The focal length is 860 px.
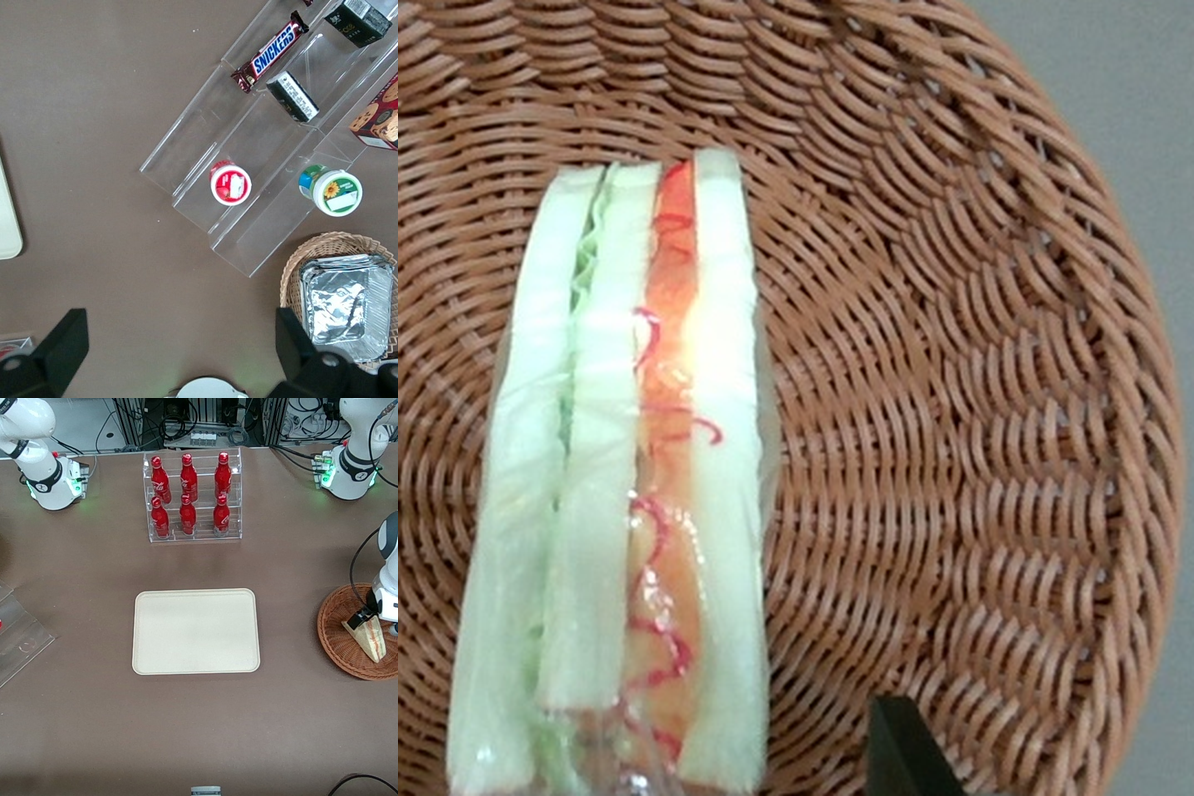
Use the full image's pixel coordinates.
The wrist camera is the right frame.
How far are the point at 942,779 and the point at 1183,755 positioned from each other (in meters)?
0.20

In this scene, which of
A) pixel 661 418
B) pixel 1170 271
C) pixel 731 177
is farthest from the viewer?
pixel 1170 271

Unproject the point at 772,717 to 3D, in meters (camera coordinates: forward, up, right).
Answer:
(0.240, -0.091, -0.007)

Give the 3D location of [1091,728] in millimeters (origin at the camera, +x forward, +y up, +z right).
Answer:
(204, -77, 68)

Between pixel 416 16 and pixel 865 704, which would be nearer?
pixel 416 16

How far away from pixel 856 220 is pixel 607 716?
15.9 centimetres

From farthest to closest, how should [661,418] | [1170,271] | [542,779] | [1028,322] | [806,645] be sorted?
[1170,271] → [806,645] → [1028,322] → [661,418] → [542,779]

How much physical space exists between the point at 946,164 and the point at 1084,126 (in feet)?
0.24

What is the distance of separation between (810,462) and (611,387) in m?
0.10

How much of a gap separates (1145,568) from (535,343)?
147 millimetres

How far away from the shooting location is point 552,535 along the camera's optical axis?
0.426 feet

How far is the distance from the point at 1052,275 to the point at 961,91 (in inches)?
1.84

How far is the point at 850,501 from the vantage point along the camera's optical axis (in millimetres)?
238

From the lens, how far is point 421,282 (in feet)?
0.73

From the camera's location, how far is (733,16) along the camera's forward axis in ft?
0.68

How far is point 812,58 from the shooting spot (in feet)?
0.69

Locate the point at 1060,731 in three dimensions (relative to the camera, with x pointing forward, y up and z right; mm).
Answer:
(210, -80, 63)

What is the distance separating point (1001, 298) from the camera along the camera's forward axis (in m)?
0.22

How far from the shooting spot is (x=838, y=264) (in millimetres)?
238

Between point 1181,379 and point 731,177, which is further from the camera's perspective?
point 1181,379

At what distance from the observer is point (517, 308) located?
16.0 cm

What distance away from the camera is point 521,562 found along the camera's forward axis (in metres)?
0.13
